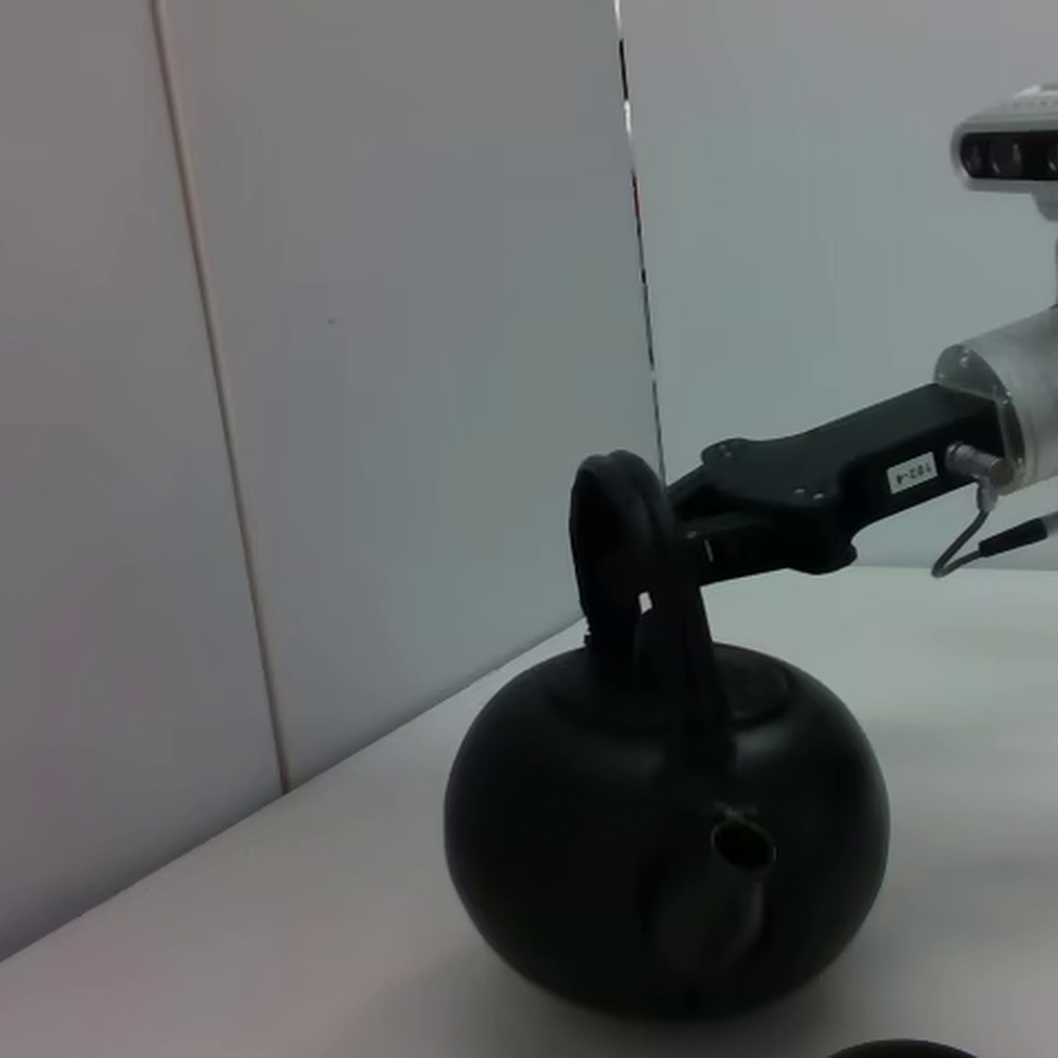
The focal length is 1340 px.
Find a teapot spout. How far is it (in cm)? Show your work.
Location: (706, 924)
Endpoints: (670, 966), (773, 839)
Apparent span = √((773 − 670)² + (966 − 839)²) = 164 px
Actual span ≈ 4.3 cm
Distance from the camera = focal length × actual span ÷ apparent span = 1340 × 4.3 ÷ 164 = 35.1 cm
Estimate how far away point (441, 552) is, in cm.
71.6
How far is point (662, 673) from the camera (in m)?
0.358
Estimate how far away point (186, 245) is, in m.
0.559
